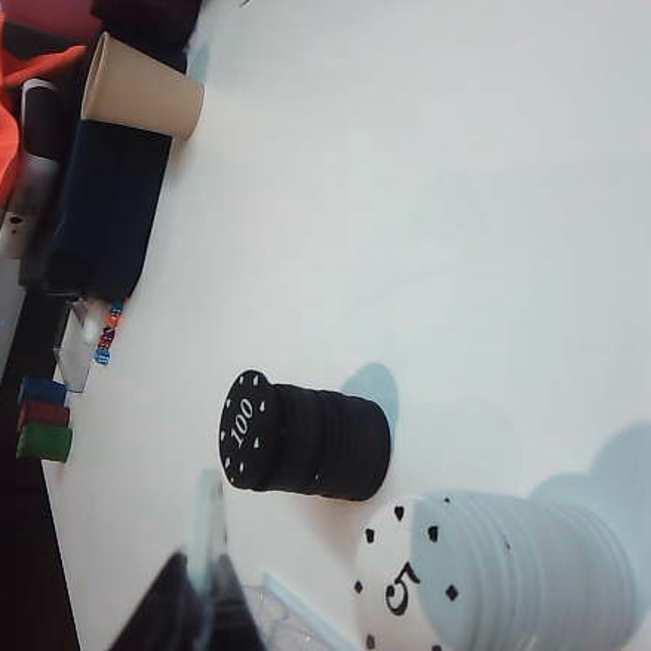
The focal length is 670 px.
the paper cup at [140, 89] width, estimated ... 58 millimeters.
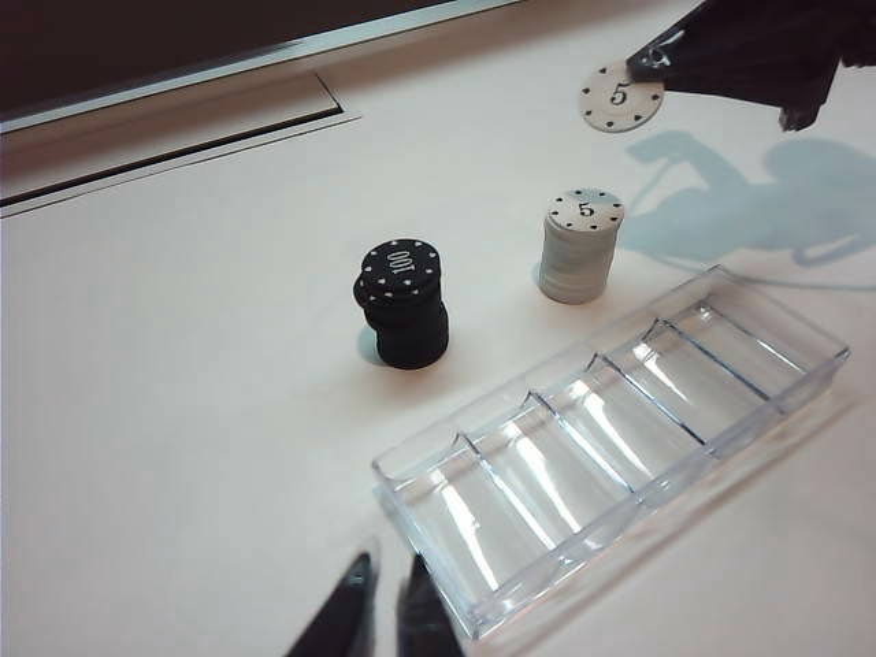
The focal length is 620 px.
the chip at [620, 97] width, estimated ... 25 millimeters.
